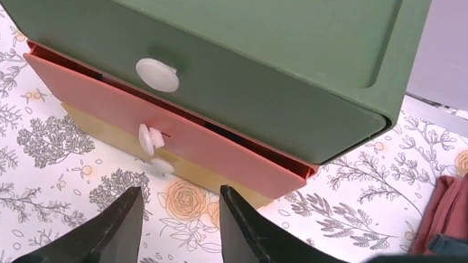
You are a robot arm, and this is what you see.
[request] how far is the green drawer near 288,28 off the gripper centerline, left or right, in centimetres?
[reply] 4.1 centimetres to the right
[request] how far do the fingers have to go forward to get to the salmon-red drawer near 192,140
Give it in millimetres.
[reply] 67 millimetres
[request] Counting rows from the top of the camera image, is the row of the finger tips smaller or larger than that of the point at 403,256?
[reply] smaller
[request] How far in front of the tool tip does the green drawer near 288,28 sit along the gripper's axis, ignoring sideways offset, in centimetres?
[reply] 4.2 centimetres
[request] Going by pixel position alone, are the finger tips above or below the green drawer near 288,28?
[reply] below
